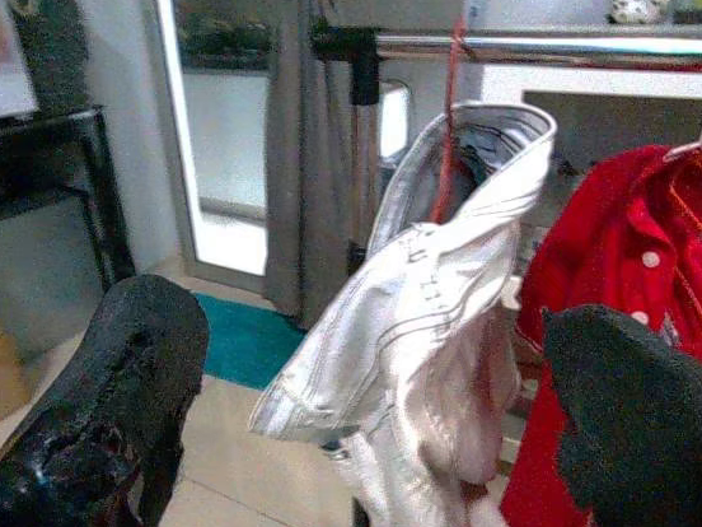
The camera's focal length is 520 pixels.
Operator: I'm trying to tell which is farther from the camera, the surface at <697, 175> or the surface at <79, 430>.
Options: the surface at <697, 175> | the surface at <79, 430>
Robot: the surface at <697, 175>
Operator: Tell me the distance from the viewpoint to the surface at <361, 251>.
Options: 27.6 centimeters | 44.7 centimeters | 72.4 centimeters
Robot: 44.7 centimeters
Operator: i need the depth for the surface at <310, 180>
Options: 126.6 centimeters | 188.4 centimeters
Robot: 126.6 centimeters
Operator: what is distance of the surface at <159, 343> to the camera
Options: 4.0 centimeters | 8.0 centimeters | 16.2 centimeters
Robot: 8.0 centimeters
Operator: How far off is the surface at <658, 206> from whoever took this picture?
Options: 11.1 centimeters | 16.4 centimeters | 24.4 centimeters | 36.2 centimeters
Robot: 36.2 centimeters
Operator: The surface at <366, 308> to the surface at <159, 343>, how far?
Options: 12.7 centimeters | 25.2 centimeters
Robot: 25.2 centimeters
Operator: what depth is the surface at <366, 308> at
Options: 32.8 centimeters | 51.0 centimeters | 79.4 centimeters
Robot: 32.8 centimeters
